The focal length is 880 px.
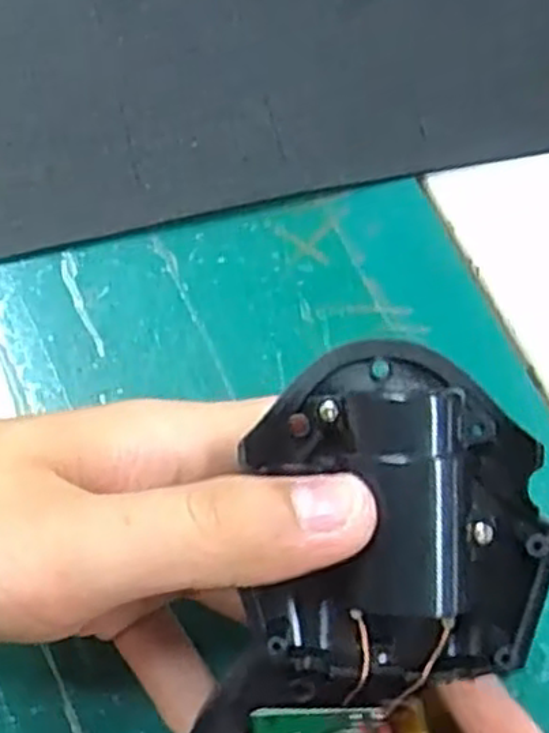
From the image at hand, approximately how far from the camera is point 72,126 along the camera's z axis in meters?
0.241

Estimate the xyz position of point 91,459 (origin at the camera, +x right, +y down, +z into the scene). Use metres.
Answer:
(-0.034, 0.017, 0.157)

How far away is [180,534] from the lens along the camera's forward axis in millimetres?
143

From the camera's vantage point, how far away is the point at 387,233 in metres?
0.249

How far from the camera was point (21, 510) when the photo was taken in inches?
5.74

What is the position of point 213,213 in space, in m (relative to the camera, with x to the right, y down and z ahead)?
(-0.018, -0.042, 0.241)

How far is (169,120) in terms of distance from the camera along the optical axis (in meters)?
0.246

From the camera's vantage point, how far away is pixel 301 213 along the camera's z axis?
0.246 meters

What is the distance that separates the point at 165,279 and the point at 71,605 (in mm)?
114

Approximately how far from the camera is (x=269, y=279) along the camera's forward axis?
0.789ft

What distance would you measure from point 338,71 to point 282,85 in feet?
0.055

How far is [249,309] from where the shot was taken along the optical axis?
23.8 centimetres

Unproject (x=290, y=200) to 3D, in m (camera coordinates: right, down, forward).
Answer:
(0.003, -0.045, 0.246)

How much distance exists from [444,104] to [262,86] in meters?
0.052

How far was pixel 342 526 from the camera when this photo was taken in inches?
5.78
